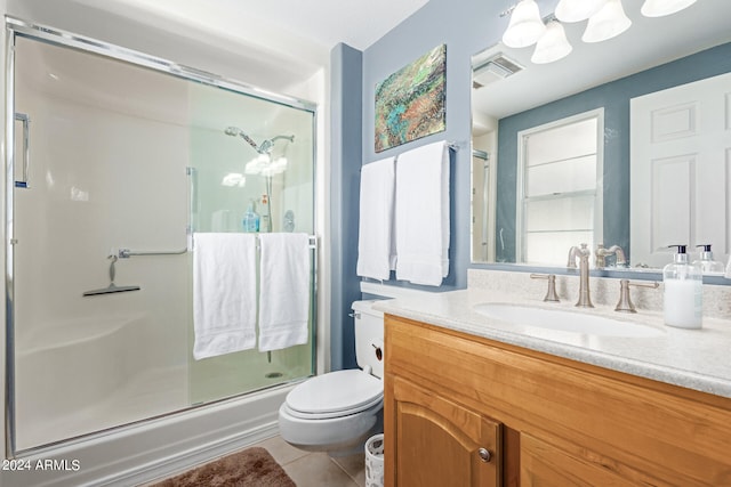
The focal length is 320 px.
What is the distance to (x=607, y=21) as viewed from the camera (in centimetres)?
106

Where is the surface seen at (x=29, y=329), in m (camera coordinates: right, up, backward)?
(-1.80, -0.46, -1.73)

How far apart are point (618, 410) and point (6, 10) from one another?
2.35 m

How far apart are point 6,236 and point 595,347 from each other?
1.94 meters

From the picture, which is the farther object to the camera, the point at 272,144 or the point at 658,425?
the point at 272,144

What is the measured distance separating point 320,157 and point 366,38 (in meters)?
0.77

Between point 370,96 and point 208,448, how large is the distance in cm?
217

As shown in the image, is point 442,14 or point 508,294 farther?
point 442,14

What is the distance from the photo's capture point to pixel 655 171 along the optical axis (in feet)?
3.25

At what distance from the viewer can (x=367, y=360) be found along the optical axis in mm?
1699

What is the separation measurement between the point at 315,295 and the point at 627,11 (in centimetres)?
189

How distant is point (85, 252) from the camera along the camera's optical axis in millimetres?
2061

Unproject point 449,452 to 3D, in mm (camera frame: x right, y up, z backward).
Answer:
(219, -545, -846)

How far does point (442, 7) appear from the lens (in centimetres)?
162

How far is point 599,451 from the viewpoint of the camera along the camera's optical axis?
23.0 inches

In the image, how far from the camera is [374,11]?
177 centimetres

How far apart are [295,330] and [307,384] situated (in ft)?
1.56

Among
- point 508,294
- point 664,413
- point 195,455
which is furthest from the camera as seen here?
point 195,455

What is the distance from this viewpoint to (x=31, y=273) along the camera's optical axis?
1.83 m

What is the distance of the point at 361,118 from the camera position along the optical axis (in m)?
2.12

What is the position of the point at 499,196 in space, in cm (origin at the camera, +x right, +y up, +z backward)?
(59, 20, -141)

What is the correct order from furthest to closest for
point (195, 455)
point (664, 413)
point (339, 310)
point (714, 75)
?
point (339, 310)
point (195, 455)
point (714, 75)
point (664, 413)

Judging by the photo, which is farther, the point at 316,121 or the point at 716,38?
the point at 316,121
